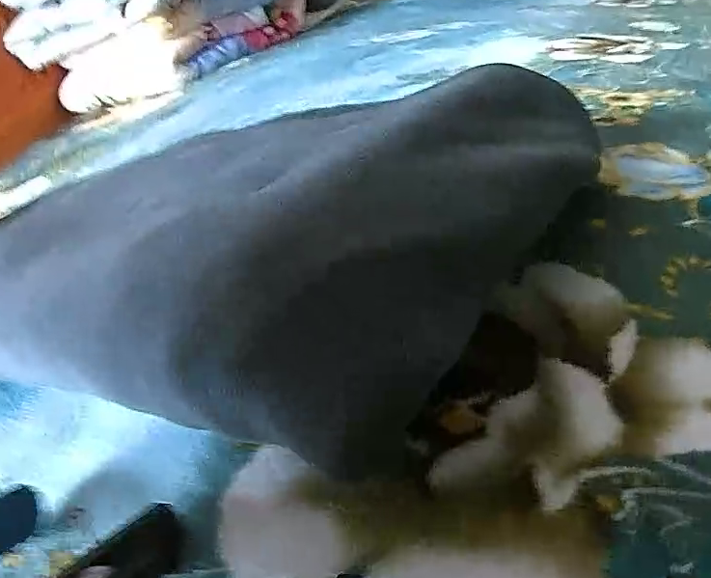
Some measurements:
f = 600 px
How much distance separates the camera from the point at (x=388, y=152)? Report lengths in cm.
approx. 19.2 centimeters
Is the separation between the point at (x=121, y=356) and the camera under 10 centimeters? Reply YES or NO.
NO
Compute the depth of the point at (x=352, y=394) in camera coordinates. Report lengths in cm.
approx. 14.1 centimeters
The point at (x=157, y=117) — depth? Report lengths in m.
approx. 0.895 meters
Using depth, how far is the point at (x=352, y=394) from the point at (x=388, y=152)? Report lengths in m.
approx. 0.087 meters
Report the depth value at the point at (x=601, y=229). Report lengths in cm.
approx. 23.8 centimeters
